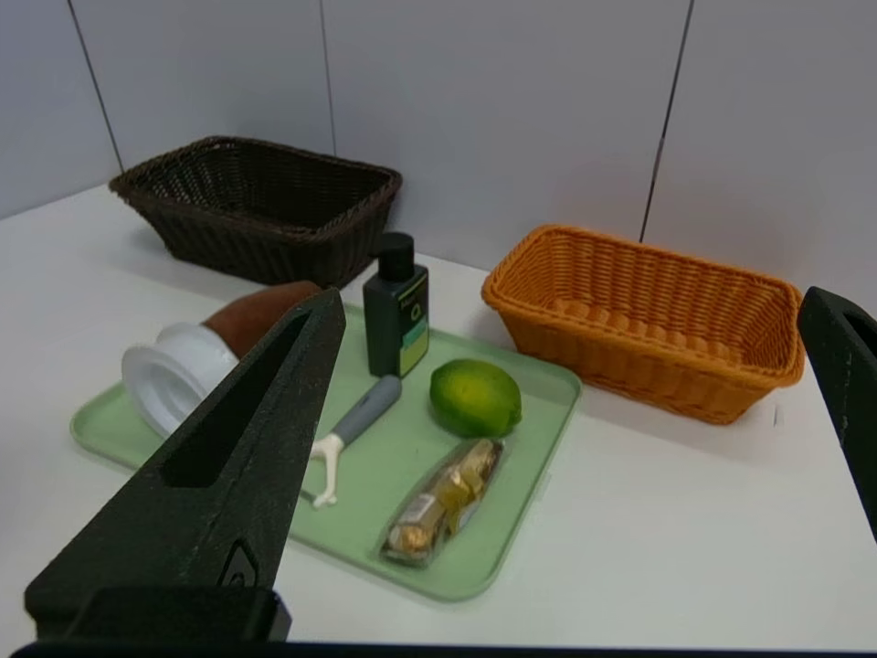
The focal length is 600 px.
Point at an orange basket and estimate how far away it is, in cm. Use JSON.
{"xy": [670, 327], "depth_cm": 67.2}
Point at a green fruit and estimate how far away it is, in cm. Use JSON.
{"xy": [474, 391], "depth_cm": 47.8}
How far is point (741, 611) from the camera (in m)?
0.401
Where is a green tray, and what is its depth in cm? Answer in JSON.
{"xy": [401, 446], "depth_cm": 50.2}
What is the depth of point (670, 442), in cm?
53.7
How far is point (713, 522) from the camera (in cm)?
46.5
